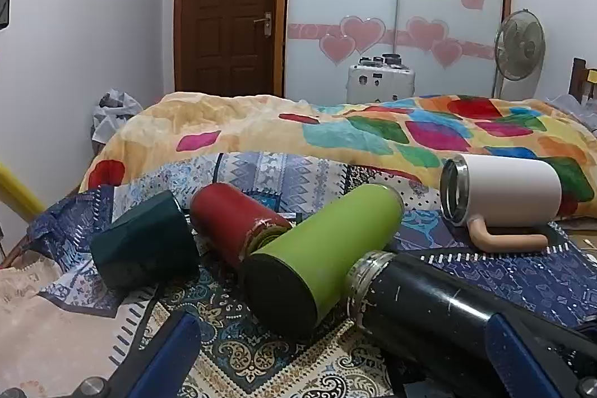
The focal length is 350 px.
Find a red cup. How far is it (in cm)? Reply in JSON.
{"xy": [235, 221], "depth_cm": 27.1}
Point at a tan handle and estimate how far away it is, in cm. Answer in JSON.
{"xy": [512, 241], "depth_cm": 33.1}
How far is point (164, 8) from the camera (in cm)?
213.8
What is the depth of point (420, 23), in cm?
194.6
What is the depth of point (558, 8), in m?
1.433
